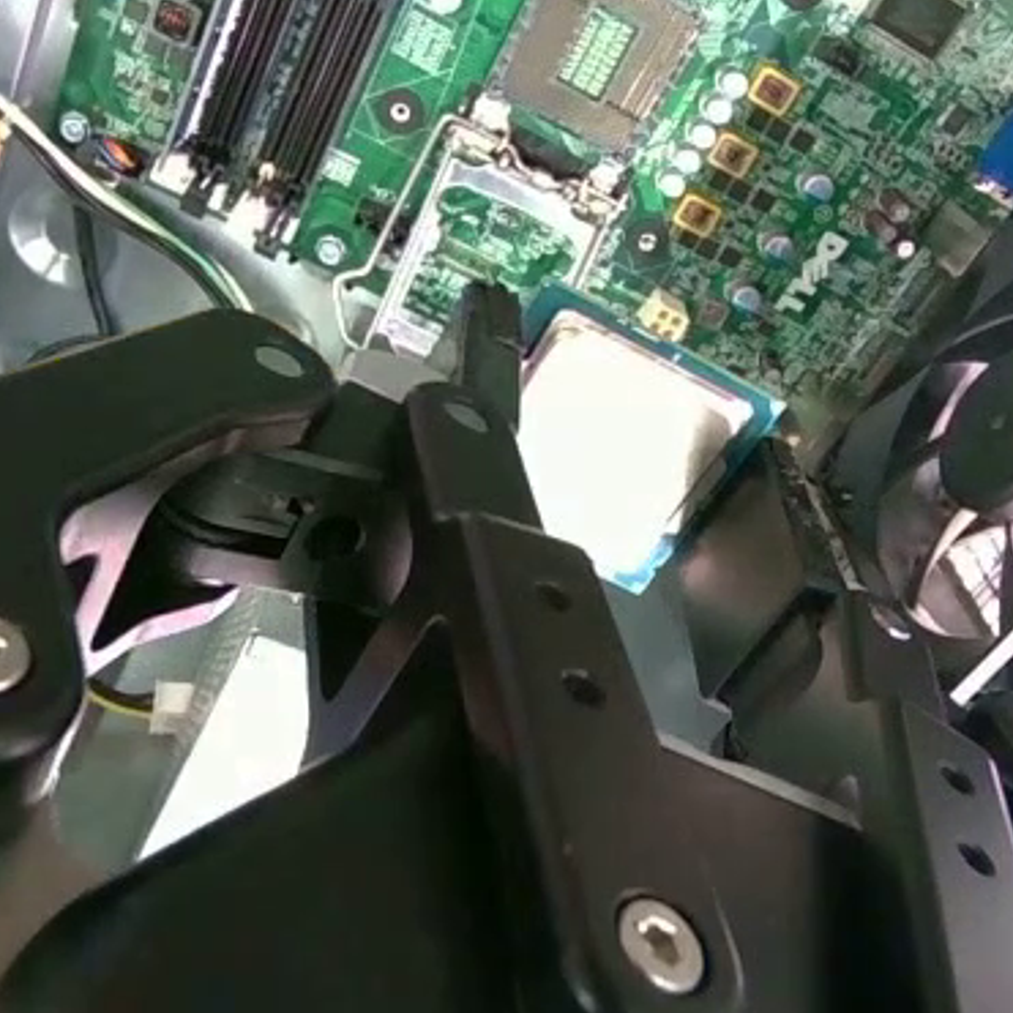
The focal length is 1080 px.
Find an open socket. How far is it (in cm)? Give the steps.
Location: (607, 42)
Edge pixels: (529, 12), (669, 84)
Apparent span = √((669 − 529)² + (84 − 12)²) = 157 px
Physical span ≈ 4.0 cm
Depth = focal length × physical span ÷ apparent span = 1080 × 4.0 ÷ 157 = 27.5 cm
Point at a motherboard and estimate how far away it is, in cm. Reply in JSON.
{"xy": [899, 140], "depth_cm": 28.6}
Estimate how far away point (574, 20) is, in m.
0.27
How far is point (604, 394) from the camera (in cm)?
14.5
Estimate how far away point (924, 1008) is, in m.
0.07
